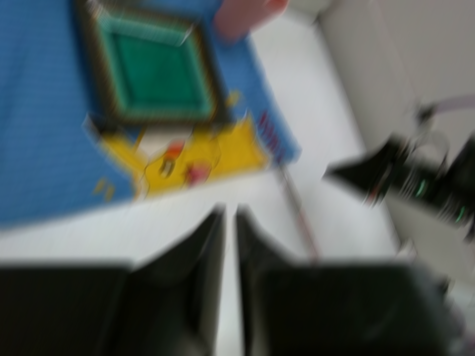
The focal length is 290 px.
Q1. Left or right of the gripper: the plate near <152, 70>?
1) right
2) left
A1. 2) left

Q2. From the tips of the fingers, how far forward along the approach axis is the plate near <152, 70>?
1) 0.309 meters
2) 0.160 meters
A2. 1) 0.309 meters

